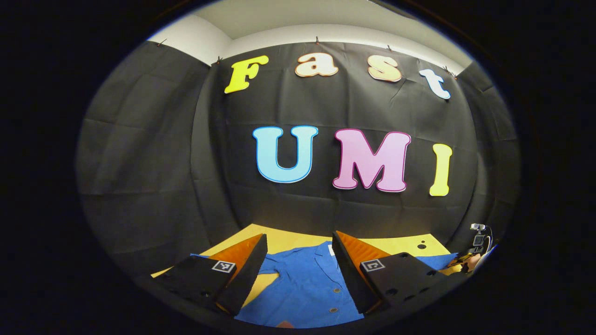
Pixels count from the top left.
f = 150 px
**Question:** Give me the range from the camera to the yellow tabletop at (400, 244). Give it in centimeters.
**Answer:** ~53.3 centimeters

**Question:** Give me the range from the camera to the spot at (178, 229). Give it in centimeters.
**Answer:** ~64.4 centimeters

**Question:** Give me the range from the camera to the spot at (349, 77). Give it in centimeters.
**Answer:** ~56.8 centimeters

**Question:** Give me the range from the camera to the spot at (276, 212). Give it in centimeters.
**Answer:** ~78.8 centimeters

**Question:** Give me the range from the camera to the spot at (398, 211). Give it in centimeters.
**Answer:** ~59.4 centimeters

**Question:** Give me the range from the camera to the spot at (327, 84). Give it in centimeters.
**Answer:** ~61.1 centimeters

